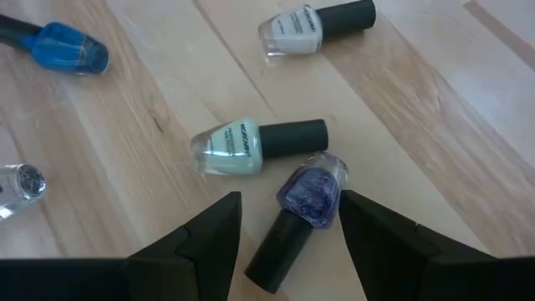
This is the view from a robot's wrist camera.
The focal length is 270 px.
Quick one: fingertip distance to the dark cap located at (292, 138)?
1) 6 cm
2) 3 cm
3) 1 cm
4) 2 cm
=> 2)
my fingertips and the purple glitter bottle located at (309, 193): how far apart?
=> 1 cm.
